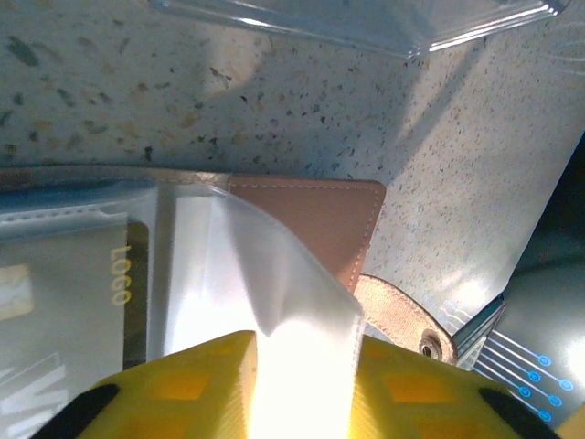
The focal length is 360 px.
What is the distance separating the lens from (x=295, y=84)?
0.11 metres

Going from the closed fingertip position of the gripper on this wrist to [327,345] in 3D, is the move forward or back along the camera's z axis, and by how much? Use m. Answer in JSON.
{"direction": "back", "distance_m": 0.021}

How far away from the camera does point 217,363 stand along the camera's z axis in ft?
0.23

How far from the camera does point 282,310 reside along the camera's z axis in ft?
0.27

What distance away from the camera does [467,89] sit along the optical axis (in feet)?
0.60

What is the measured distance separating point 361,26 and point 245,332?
0.10m

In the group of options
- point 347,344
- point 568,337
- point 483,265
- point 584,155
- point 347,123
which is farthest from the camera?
point 568,337

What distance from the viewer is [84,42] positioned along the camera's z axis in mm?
67

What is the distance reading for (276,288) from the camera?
0.08 meters

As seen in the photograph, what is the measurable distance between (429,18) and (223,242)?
11.8 centimetres

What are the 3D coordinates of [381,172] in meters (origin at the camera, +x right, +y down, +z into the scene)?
(0.040, -0.021, 0.160)

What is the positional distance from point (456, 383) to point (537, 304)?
24.63 inches

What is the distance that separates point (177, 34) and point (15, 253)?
5.5 cm

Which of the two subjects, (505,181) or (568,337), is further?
(568,337)

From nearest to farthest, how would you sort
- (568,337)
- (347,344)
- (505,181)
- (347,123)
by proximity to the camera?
(347,344) < (347,123) < (505,181) < (568,337)

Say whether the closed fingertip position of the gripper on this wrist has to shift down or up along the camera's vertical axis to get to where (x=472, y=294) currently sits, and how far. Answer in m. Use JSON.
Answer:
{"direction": "down", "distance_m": 0.053}

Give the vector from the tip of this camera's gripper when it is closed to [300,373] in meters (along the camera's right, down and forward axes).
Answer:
(0.000, 0.000, -0.014)

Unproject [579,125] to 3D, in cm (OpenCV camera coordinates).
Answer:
(34.0, -11.0, 41.7)

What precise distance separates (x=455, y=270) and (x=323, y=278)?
277mm

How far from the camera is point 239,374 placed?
7.1 cm

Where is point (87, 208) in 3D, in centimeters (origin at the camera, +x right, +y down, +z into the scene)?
(-3.9, -0.2, 6.7)

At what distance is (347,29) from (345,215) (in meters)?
0.06

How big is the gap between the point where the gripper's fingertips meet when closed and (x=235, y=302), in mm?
20

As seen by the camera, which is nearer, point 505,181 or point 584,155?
point 505,181

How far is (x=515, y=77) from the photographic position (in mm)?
222

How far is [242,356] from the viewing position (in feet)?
0.25
